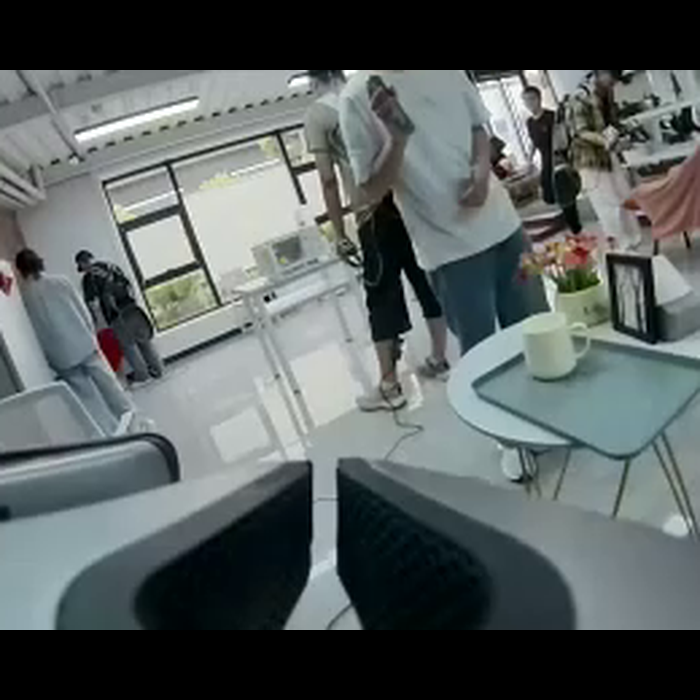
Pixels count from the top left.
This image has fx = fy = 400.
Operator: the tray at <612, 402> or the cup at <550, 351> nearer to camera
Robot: tray
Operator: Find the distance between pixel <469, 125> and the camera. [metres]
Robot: 1.0
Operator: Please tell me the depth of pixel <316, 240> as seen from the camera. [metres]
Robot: 2.7
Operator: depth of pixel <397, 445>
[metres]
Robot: 1.8
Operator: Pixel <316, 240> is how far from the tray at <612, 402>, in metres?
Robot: 2.4
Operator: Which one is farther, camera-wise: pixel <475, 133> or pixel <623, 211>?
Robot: pixel <623, 211>
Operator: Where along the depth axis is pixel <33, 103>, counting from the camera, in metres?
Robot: 2.3
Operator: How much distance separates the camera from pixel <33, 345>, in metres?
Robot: 2.1
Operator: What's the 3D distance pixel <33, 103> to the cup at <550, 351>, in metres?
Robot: 3.8
